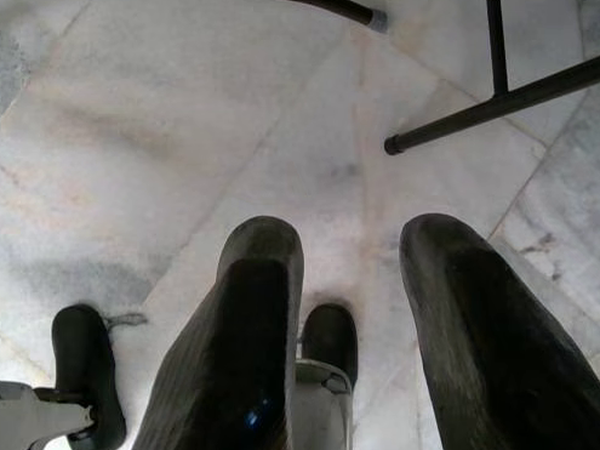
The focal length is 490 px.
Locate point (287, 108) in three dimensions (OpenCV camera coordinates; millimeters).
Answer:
(-15, -159, 667)

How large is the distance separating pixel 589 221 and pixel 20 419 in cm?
68.3

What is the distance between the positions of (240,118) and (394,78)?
0.217 meters

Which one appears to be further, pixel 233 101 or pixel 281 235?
pixel 233 101

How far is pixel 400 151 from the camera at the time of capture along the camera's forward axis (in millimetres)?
638

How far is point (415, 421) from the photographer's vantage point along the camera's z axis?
632mm

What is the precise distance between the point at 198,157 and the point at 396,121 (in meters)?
0.274

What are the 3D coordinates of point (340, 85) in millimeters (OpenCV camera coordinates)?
(56, -191, 662)

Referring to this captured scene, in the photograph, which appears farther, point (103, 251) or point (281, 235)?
point (103, 251)

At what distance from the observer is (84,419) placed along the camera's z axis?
2.003ft

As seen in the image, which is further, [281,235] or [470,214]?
[470,214]

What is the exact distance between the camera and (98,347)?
2.165ft

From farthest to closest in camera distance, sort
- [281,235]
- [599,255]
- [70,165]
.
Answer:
[70,165] → [599,255] → [281,235]

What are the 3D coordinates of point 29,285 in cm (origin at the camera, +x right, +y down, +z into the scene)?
(-36.4, 8.1, 68.9)

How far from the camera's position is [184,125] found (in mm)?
680

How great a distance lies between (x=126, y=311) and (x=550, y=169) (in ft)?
1.966

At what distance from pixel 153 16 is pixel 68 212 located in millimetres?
297

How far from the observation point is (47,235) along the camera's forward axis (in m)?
0.691

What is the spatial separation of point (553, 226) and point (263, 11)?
1.615 ft

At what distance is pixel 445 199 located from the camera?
643 millimetres

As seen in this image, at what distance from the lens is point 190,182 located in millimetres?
674

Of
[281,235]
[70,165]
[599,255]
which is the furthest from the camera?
[70,165]

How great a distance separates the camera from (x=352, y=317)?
2.119ft
